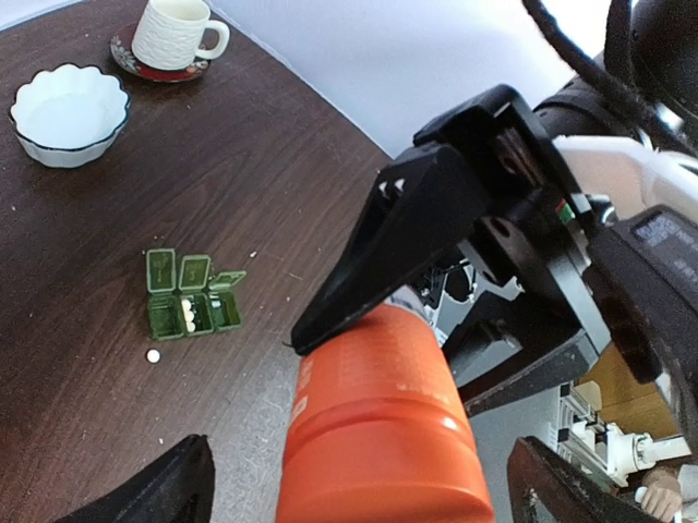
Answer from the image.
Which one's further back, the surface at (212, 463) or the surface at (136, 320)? The surface at (136, 320) sits farther back.
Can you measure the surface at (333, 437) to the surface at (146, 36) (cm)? Somewhere around 53.0 cm.
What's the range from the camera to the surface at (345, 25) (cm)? Somewhere near 56.2 cm.
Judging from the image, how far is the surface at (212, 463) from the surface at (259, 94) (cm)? Approximately 55.8 cm.
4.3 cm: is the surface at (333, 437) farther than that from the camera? yes
